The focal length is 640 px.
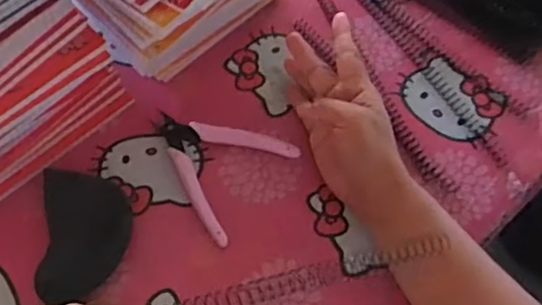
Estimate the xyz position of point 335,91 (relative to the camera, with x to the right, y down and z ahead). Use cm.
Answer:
(5.0, -4.8, 51.1)

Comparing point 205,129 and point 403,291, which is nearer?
point 403,291

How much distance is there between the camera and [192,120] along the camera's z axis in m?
0.533

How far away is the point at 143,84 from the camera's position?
54.3 cm

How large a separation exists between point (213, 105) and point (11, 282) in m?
0.215

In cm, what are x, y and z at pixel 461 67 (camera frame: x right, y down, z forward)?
(16.7, -7.5, 58.2)

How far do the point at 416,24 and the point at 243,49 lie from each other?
16.0 centimetres

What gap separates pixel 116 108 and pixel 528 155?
1.133 feet

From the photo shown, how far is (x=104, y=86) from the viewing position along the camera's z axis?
53.1 cm

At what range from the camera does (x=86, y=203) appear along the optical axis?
46.4cm

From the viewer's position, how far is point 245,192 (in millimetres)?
513

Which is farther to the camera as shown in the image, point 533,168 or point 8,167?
point 533,168

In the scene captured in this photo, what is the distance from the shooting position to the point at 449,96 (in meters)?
0.564

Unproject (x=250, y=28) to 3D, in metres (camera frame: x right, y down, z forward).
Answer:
(-0.019, -0.114, 0.589)

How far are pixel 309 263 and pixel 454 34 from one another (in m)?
0.259

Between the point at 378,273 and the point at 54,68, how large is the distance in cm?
28.3

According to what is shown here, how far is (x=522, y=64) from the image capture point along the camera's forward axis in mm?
584

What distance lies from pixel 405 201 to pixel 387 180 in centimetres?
1.9

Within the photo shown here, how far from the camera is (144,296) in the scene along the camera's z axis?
465mm

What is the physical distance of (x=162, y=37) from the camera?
483 millimetres

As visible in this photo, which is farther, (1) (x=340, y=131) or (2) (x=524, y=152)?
(2) (x=524, y=152)
